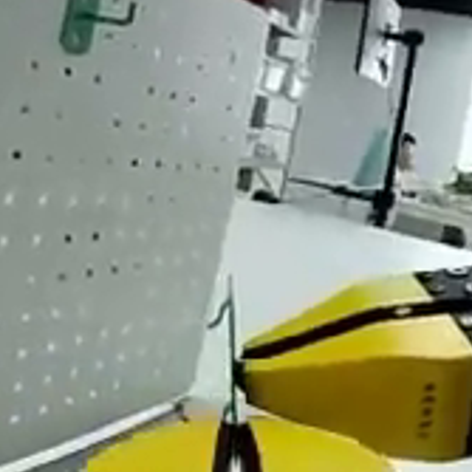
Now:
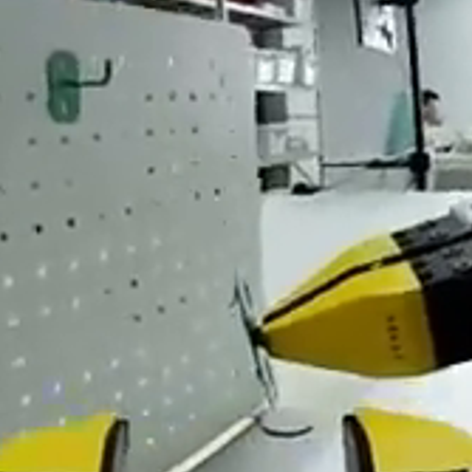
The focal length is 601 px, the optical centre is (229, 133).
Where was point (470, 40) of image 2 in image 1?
[460, 96]
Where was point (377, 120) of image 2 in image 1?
[353, 148]
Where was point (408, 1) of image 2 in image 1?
[413, 41]
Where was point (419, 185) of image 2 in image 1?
[378, 222]
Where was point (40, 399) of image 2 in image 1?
out of view
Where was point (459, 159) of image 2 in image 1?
[421, 208]
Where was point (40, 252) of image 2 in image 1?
[12, 179]
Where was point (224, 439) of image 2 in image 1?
[142, 419]
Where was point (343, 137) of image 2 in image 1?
[315, 156]
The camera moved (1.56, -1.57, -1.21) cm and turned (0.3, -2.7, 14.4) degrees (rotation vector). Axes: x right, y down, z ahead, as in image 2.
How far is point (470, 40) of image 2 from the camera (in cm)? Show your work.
Same point in image 1: (460, 96)
Lens distortion: too large to triangulate
Estimated depth ≈ 530.1 cm
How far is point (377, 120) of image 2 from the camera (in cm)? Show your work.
Same point in image 1: (353, 148)
Lens distortion: small
Without the rotation = (353, 148) rotated by (-0.3, 2.7, -14.4) degrees = (383, 116)
Parallax in x = 383 − 377 = 6 px, too small to triangulate
Estimated depth ≈ 563.9 cm
